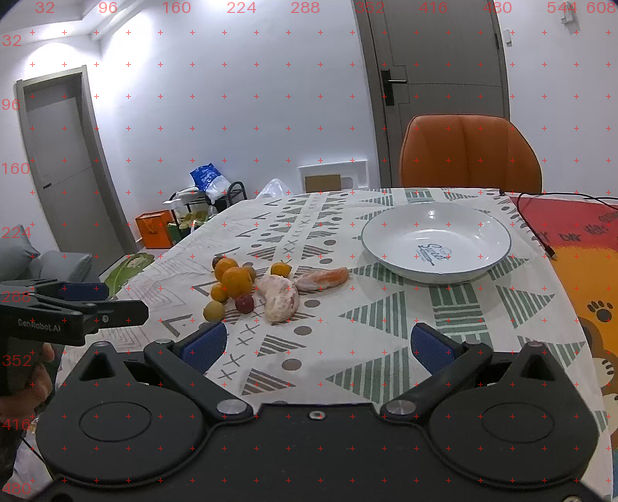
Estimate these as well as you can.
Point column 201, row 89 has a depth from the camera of 1744 mm.
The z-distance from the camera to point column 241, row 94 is 1718 mm.
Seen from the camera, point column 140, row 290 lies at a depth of 425 mm.
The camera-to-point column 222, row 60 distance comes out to 1600 mm.
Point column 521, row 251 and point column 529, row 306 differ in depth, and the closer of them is point column 529, row 306.
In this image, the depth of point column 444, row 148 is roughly 775 mm.
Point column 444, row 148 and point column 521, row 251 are 549 mm apart.
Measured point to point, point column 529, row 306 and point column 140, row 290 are 565 mm apart.
